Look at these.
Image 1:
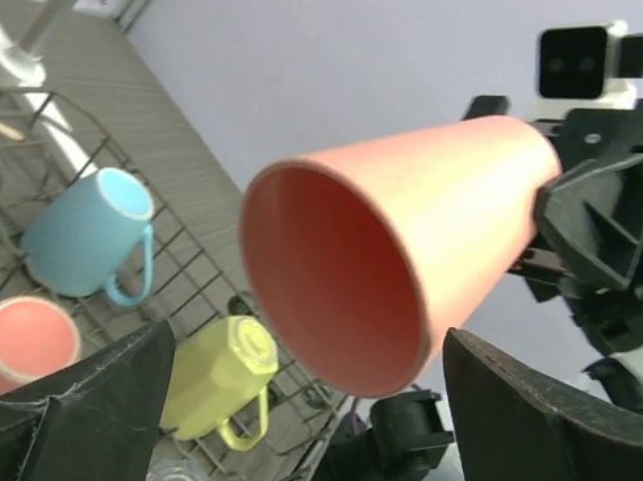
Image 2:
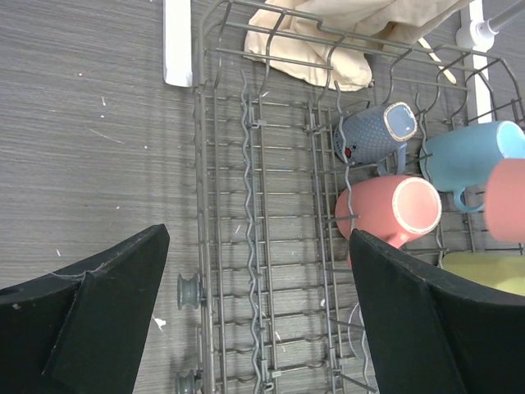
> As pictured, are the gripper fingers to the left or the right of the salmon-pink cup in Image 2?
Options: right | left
left
